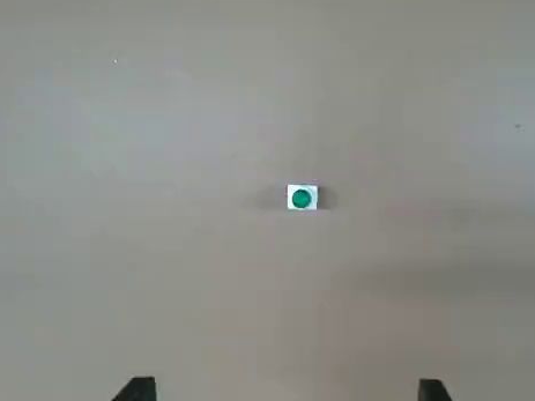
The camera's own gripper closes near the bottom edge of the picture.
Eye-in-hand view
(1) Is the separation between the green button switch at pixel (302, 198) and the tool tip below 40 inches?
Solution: yes
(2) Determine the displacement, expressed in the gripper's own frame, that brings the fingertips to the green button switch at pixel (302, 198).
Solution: left 0.5 inches, up 2.1 inches and forward 16.1 inches
